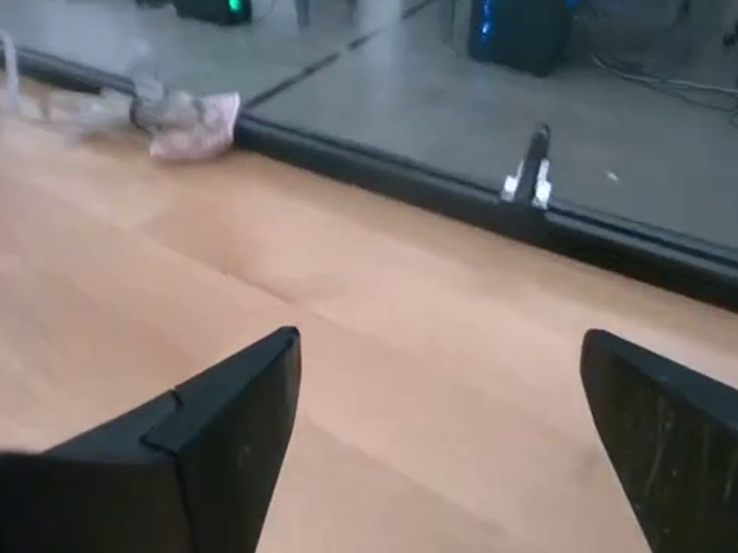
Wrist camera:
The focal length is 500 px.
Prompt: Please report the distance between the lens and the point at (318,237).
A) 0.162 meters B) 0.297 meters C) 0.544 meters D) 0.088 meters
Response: B

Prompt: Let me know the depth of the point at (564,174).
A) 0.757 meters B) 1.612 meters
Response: B

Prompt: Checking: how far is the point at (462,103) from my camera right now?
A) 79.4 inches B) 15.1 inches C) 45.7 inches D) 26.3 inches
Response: A

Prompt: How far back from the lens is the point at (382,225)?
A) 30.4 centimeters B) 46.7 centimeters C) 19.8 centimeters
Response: A

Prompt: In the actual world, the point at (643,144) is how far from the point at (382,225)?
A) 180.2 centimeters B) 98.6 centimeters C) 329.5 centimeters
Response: A

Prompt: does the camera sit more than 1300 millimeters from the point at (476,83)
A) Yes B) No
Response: A

